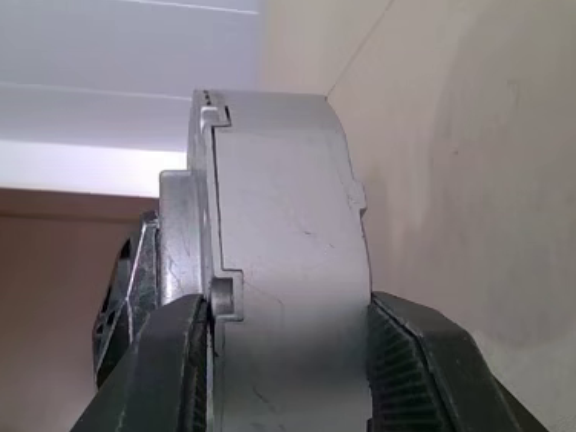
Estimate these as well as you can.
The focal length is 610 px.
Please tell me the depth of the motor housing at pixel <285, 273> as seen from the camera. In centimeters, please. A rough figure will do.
Its depth is about 9 centimeters.
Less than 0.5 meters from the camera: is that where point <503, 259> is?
yes
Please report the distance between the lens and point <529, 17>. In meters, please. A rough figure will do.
I'd estimate 0.18 meters.
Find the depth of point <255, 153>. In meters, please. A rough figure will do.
0.11 meters from the camera.
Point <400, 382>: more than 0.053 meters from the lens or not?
yes
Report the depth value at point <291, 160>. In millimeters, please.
The camera is 106 millimeters from point <291, 160>.
